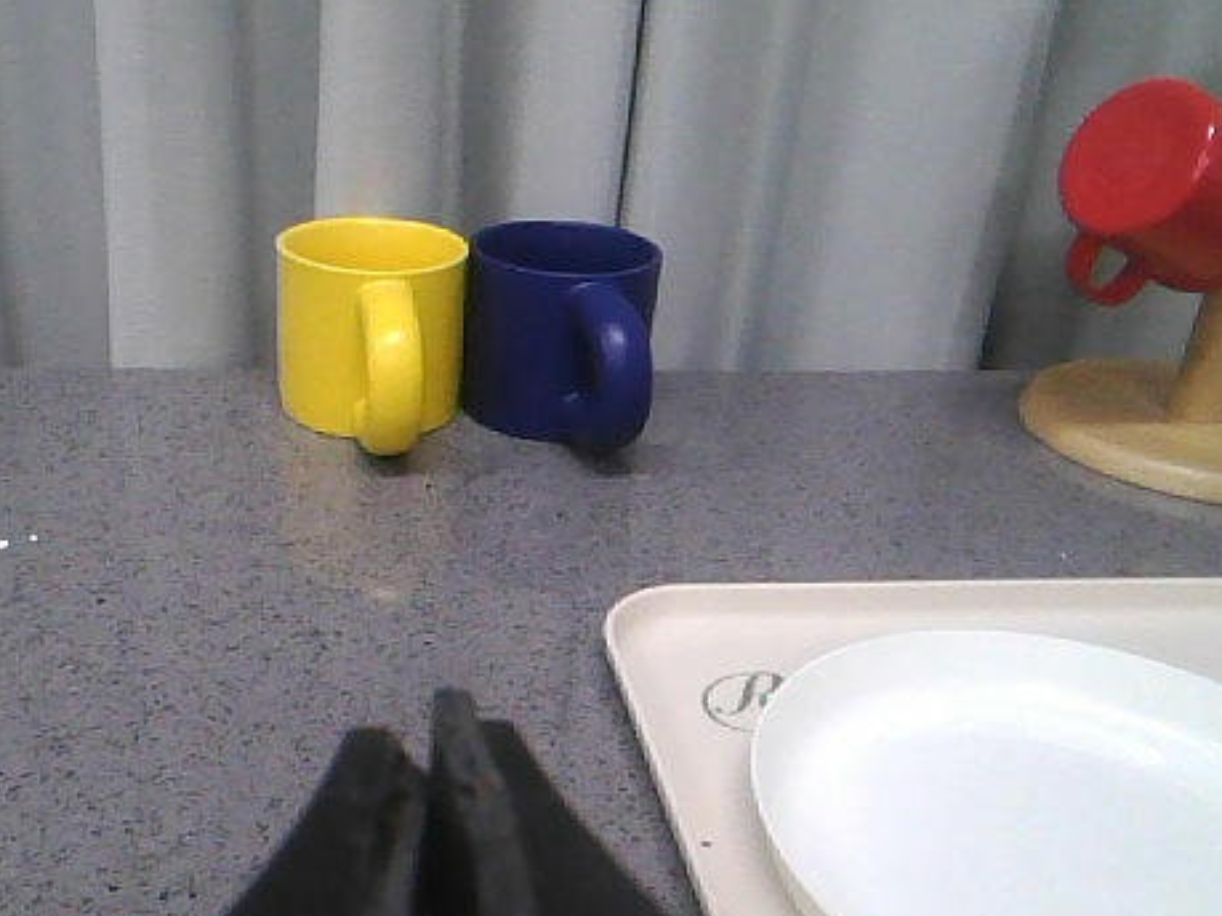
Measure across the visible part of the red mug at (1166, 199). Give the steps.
Actual span ≈ 8.4 cm
Edge pixels: (1166, 78), (1166, 286)
Span in pixels = 286 - 78 = 208 px
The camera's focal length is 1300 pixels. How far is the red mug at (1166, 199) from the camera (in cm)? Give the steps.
Distance = focal length * actual span / span in pixels = 1300 * 8.4 / 208 = 52.5 cm
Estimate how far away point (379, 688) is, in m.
0.426
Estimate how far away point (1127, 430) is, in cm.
60.9
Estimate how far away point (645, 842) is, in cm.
36.6
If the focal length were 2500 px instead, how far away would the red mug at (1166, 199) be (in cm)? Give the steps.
Distance = focal length * actual span / span in pixels = 2500 * 8.4 / 208 = 101.0 cm
